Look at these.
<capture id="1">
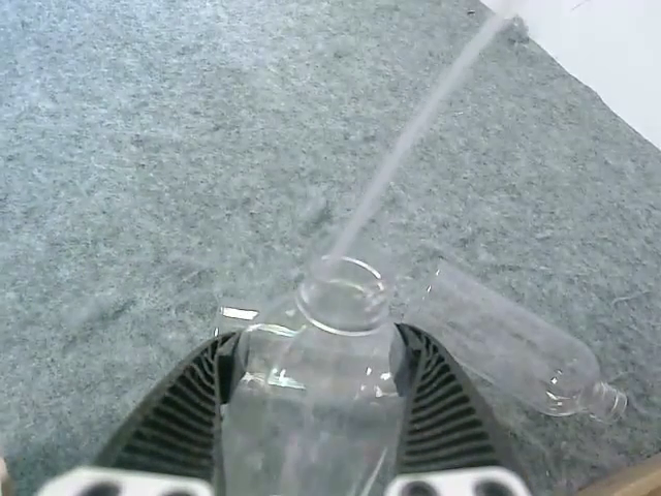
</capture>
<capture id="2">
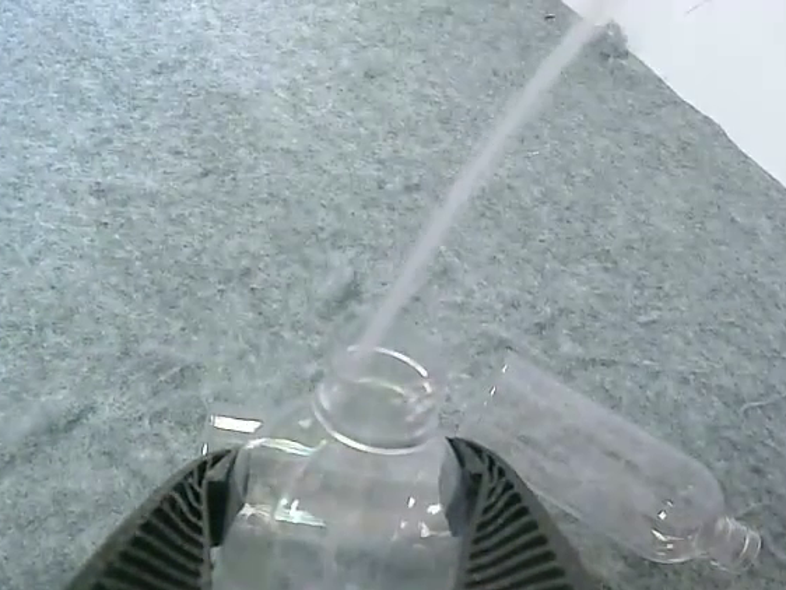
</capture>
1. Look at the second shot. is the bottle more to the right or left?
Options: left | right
right
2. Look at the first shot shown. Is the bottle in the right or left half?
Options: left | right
right
